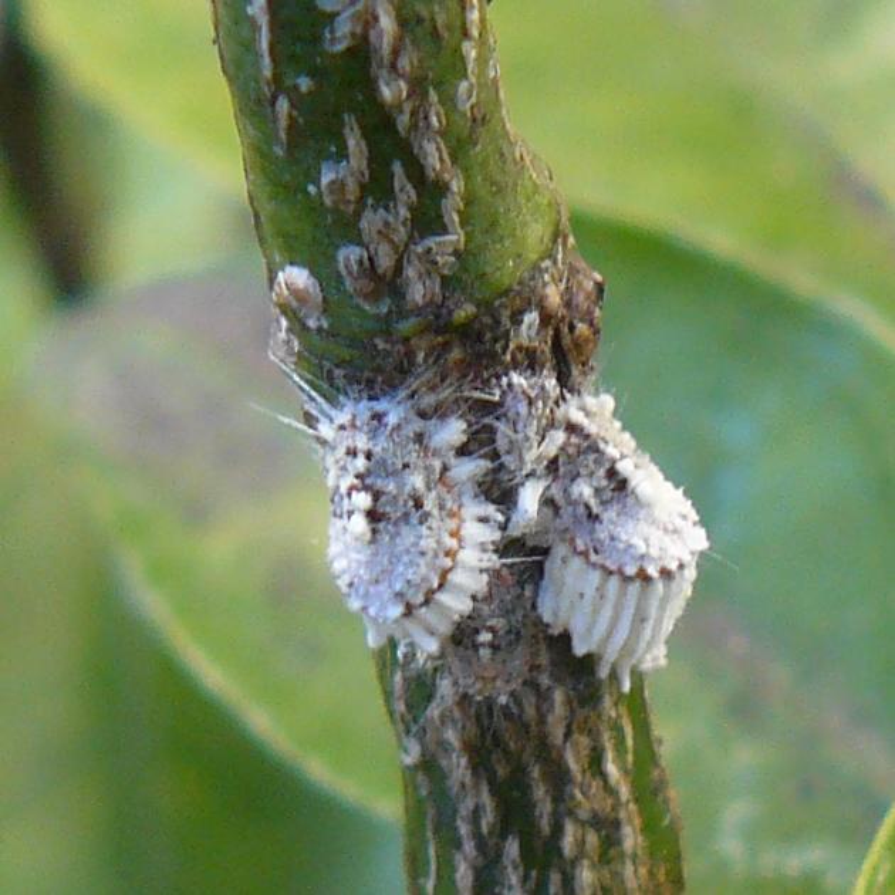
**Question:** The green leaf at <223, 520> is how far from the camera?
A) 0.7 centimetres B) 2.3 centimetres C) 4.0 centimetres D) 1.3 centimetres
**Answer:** C

